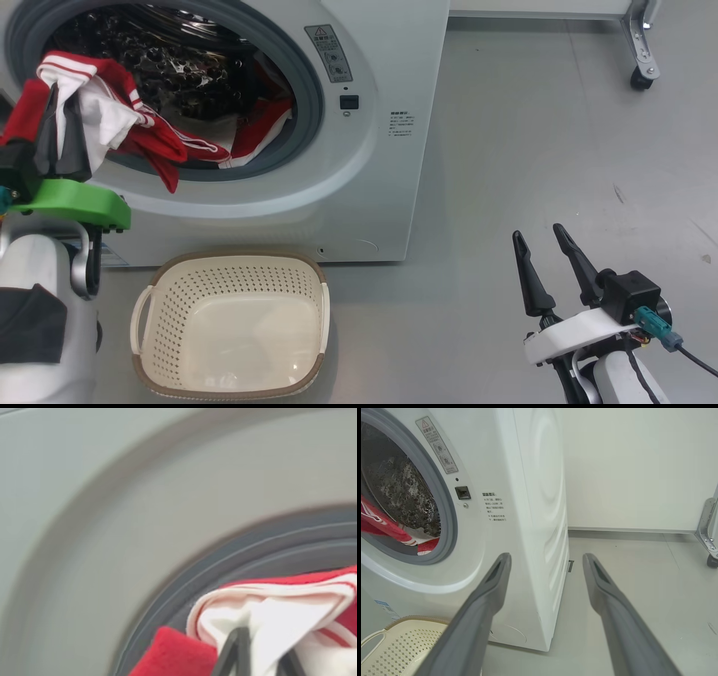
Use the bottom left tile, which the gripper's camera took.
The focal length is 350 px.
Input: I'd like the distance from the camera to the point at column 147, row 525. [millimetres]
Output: 200 millimetres
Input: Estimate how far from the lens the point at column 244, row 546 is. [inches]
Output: 7 inches
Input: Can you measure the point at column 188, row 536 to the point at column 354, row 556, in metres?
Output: 0.09 metres
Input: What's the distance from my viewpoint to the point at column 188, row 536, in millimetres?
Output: 194 millimetres
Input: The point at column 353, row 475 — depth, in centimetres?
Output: 16 centimetres
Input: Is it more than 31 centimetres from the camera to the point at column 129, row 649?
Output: nope
